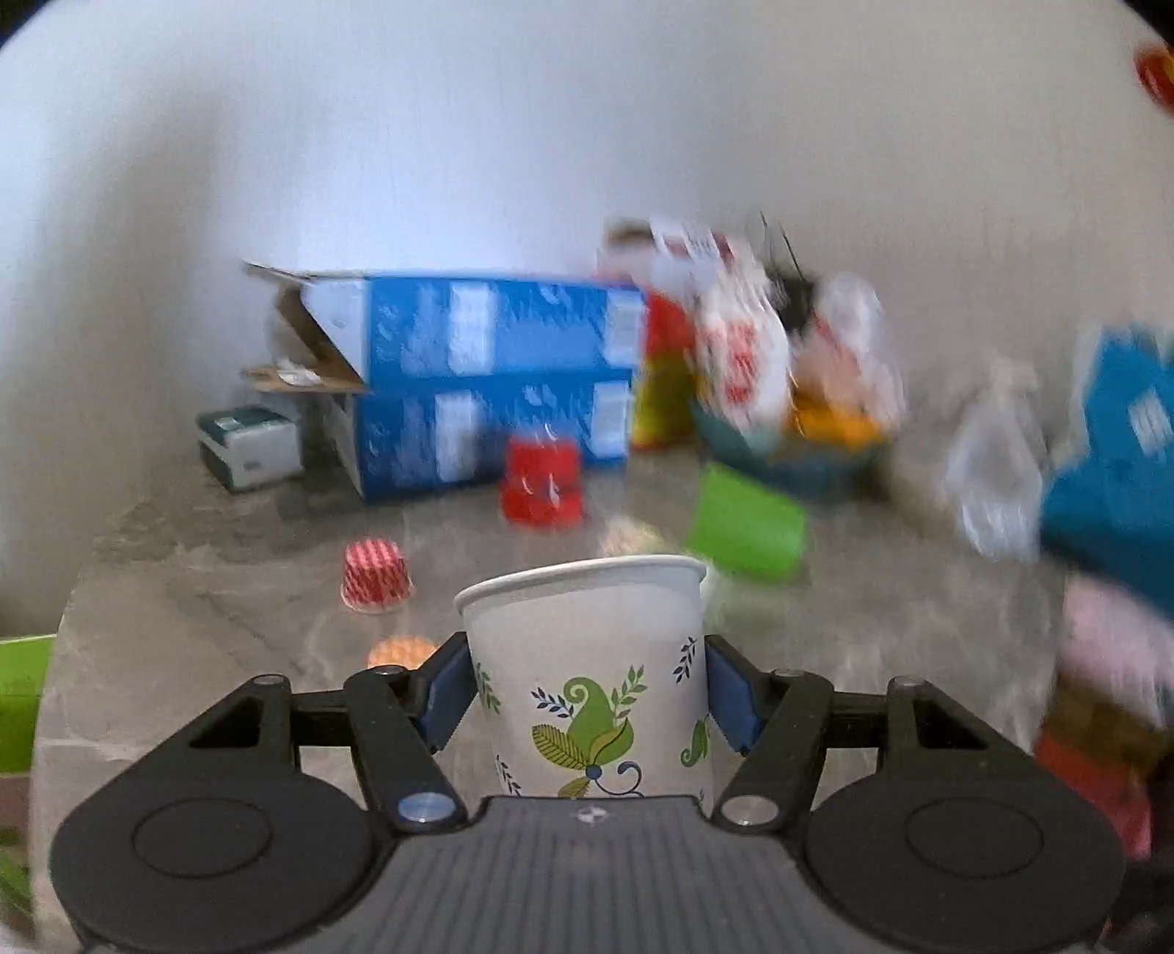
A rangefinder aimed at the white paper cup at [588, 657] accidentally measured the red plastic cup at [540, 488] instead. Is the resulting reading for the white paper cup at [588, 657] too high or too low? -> too high
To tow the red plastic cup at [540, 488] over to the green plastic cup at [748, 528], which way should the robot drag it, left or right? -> right
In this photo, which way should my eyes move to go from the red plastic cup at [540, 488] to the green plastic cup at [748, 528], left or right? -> right
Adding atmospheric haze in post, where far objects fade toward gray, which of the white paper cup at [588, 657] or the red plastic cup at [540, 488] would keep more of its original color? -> the white paper cup
